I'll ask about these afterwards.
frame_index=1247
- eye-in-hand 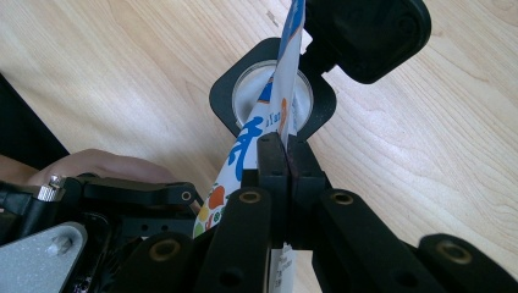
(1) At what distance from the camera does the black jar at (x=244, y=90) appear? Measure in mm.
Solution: 194 mm
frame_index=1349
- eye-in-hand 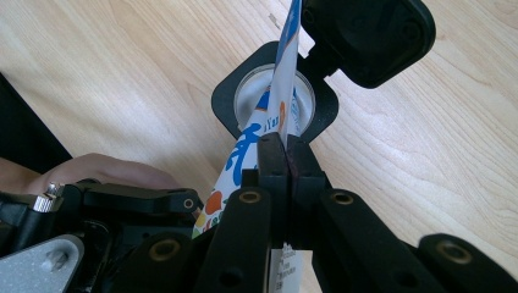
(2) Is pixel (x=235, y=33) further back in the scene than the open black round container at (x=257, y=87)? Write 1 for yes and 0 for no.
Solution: 1
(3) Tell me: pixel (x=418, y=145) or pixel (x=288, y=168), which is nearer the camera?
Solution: pixel (x=288, y=168)
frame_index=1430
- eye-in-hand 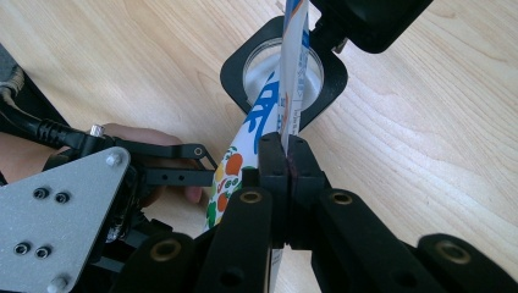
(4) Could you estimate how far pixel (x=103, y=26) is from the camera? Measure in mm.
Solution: 288 mm
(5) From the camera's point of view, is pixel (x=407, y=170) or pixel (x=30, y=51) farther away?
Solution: pixel (x=30, y=51)
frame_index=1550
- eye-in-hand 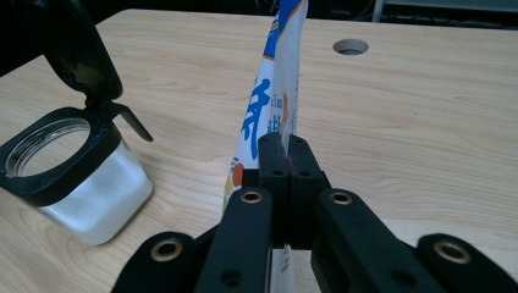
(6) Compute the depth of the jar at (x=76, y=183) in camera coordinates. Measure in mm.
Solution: 173 mm
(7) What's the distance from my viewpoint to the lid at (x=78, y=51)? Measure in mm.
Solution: 177 mm
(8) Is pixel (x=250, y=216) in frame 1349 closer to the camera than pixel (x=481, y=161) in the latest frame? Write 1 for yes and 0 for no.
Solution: 1
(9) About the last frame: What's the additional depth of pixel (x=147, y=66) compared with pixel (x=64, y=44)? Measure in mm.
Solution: 244 mm
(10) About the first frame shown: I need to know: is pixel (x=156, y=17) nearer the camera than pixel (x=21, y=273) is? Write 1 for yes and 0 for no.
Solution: 0
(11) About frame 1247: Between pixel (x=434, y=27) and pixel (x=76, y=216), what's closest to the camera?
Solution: pixel (x=76, y=216)
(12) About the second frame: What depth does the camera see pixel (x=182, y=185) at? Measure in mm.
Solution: 268 mm
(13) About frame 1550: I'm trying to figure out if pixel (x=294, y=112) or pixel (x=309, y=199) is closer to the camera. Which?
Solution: pixel (x=309, y=199)
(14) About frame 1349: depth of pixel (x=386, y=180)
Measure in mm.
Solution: 262 mm
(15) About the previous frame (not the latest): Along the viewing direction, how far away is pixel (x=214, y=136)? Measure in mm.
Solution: 271 mm
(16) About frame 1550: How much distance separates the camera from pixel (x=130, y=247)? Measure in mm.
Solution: 213 mm
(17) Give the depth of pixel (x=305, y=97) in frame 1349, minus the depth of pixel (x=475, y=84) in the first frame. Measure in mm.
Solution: -75 mm
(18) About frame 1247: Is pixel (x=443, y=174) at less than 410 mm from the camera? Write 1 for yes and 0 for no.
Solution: 1
